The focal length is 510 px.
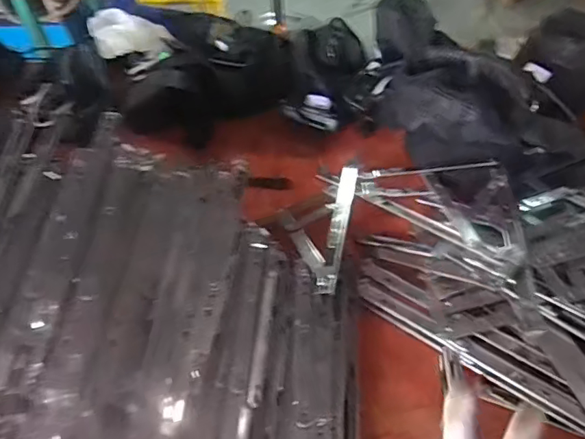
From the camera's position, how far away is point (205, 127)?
807mm

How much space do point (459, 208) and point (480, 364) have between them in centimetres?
20.1

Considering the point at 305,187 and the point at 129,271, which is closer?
the point at 129,271

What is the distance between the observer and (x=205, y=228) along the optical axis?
0.580 metres

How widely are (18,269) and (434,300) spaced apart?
0.435 m

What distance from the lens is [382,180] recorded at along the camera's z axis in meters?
0.751

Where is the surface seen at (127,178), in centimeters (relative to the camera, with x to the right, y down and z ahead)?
(-18.1, -4.5, 55.7)

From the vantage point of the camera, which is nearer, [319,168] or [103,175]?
[103,175]

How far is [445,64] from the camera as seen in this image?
0.711 m

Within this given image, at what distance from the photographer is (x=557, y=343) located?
1.700 ft

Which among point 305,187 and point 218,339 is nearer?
point 218,339

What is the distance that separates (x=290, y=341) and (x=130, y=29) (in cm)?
138.2

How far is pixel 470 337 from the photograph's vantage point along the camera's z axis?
0.562 m

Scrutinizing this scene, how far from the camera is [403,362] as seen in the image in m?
0.549

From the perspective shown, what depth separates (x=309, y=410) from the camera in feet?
1.610

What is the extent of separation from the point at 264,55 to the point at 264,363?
22.82 inches

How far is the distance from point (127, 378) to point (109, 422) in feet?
0.127

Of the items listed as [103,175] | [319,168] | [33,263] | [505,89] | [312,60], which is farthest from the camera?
[312,60]

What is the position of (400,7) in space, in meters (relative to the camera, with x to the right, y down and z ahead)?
(0.179, -0.352, 0.846)

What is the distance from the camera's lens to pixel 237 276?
0.566m

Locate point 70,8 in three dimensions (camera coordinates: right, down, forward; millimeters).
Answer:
(-775, -736, 1782)

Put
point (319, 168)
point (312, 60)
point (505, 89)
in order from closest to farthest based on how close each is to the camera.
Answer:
point (505, 89), point (319, 168), point (312, 60)

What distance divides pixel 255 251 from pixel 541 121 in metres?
0.451
